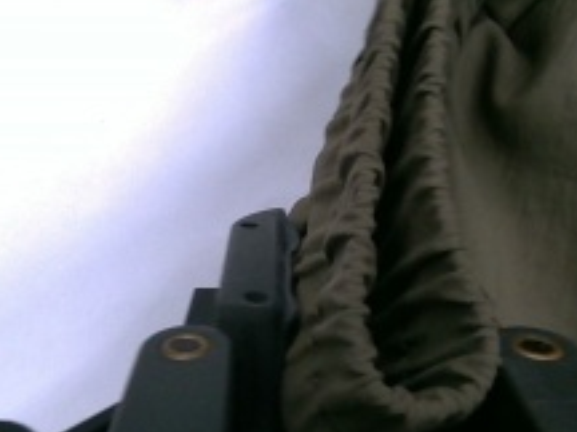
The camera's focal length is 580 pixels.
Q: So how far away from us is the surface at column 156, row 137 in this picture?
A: 0.138 metres
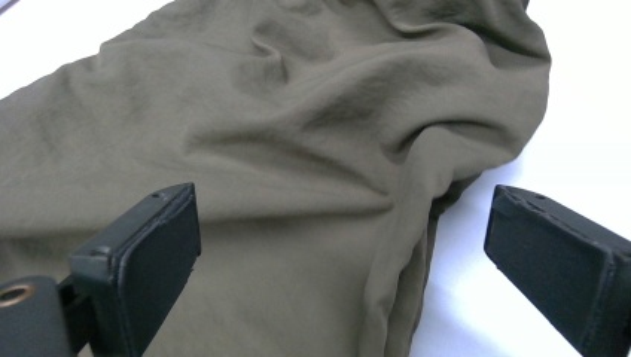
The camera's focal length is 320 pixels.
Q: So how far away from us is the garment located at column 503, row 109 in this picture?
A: 0.151 metres
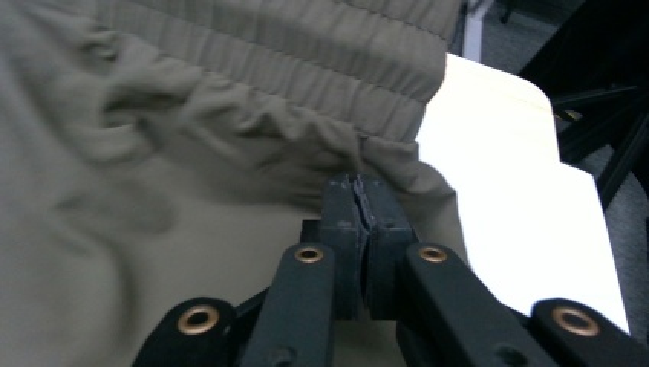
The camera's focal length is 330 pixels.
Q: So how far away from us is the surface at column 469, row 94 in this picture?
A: 0.237 metres
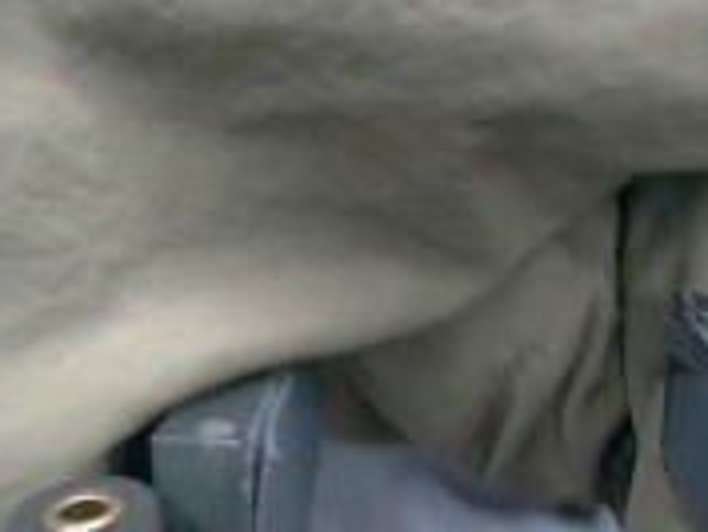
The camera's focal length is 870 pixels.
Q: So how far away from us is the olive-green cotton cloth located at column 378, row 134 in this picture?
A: 0.081 metres
